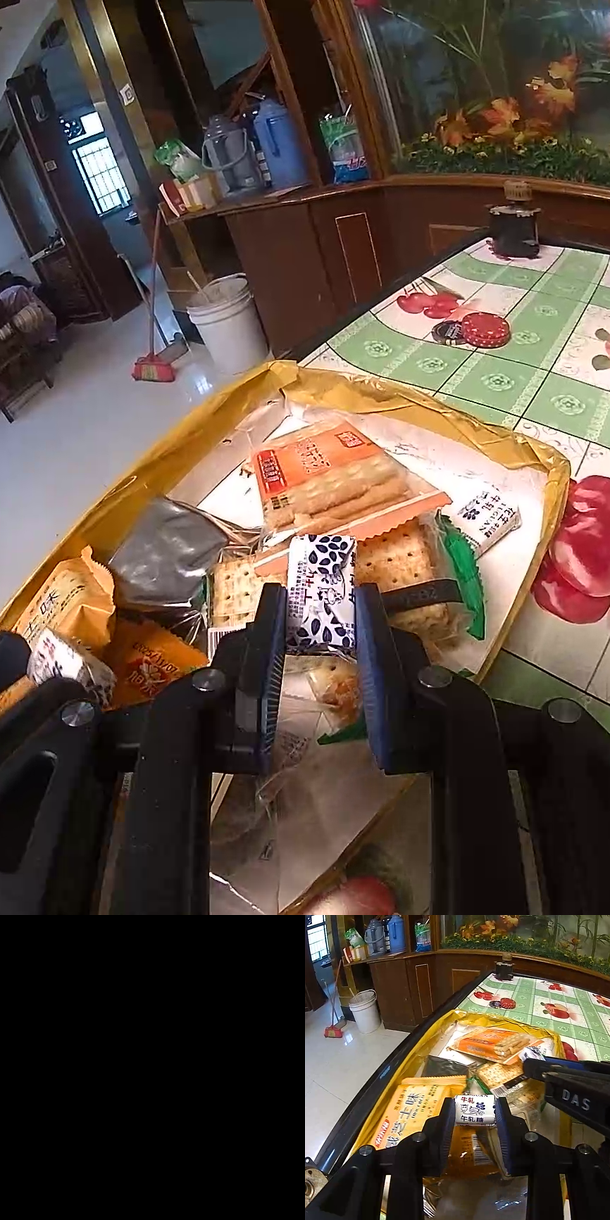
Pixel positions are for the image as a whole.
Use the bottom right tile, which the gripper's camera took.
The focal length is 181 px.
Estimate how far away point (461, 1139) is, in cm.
13.7
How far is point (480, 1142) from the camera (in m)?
0.137
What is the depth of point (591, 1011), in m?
0.423
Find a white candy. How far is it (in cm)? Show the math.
Position in the image: (473, 1109)
Edges: (474, 1094), (475, 1125)
Size in the image = sqrt((475 - 474)**2 + (1125 - 1094)**2) = 31 px
Actual size ~ 2.2 cm
Distance = focal length * actual size / size in the image = 181 * 2.2 / 31 = 12.8 cm
